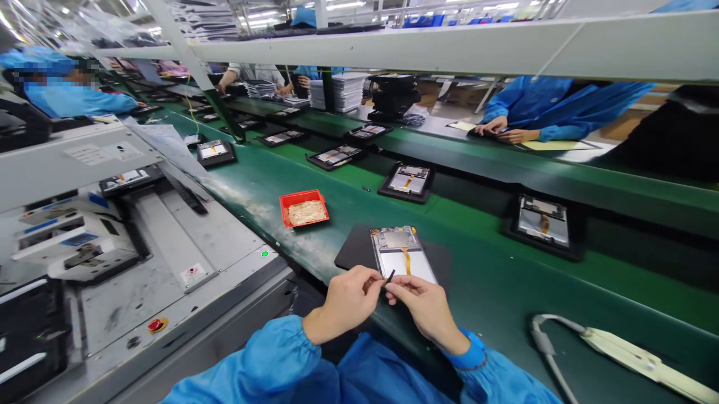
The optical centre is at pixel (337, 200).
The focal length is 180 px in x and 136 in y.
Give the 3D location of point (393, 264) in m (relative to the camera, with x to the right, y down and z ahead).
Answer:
(0.127, 0.192, 0.403)

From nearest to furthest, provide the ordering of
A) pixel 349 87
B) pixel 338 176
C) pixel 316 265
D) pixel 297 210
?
1. pixel 316 265
2. pixel 297 210
3. pixel 338 176
4. pixel 349 87

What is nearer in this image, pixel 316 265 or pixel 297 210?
pixel 316 265

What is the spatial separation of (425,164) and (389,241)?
1.578 feet

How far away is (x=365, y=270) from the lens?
304 millimetres

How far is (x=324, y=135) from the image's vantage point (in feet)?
3.200

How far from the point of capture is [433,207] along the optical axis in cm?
55.0

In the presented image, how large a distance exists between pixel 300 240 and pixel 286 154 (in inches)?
22.49

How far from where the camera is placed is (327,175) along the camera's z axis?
705 millimetres

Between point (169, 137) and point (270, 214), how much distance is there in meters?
0.384

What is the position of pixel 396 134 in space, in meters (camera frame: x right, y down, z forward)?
(0.318, -0.474, 0.959)

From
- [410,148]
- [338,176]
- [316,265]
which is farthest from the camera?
[410,148]

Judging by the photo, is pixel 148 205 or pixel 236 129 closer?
pixel 148 205

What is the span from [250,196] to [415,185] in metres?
0.595

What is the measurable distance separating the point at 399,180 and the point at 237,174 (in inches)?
26.02

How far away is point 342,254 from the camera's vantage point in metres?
0.434

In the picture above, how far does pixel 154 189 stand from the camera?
77.6 cm

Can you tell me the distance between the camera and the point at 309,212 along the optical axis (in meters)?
0.554

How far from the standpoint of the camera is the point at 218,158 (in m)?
0.838

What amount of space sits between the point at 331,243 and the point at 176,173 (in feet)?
1.918

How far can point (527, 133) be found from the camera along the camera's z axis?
2.659ft

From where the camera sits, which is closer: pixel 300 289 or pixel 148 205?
pixel 300 289

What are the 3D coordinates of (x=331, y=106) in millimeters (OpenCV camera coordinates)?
(-38, -857, 1219)
